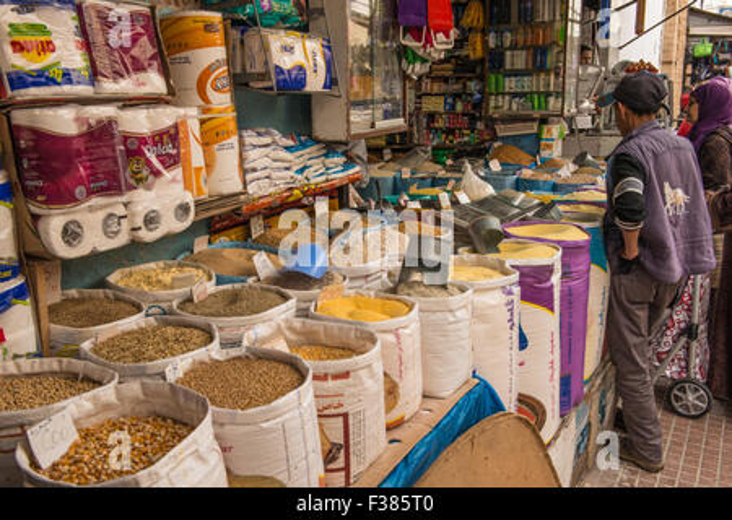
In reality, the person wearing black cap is forty-seven centimetres wide.
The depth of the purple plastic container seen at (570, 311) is three hundred forty-eight centimetres.
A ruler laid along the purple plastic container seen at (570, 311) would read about seventy-five centimetres.
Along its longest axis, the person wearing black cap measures one hundred seventy-nine centimetres.
